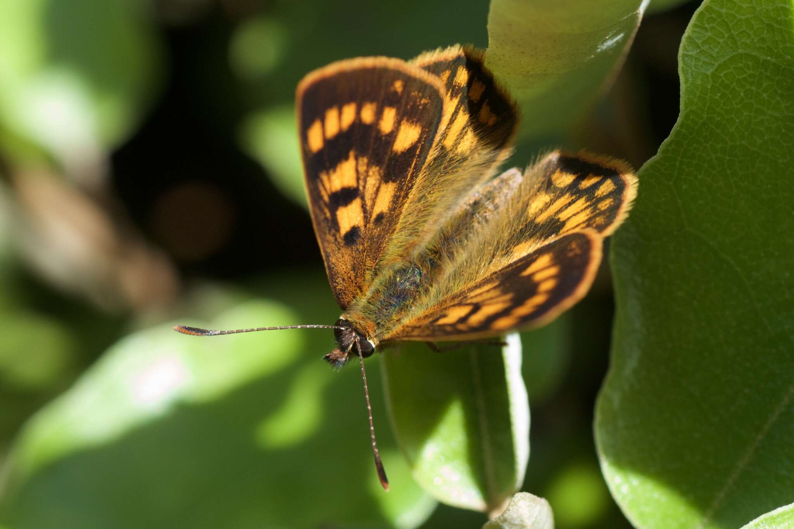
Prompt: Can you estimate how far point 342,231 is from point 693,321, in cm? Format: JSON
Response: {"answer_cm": 2}

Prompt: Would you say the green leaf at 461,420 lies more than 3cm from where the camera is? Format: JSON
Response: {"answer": true}

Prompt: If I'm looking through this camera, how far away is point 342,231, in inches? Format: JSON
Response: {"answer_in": 3}

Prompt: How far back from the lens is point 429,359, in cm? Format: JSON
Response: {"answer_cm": 7}

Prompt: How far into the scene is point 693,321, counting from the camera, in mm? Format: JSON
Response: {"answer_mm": 63}

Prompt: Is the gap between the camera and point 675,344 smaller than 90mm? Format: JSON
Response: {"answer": true}

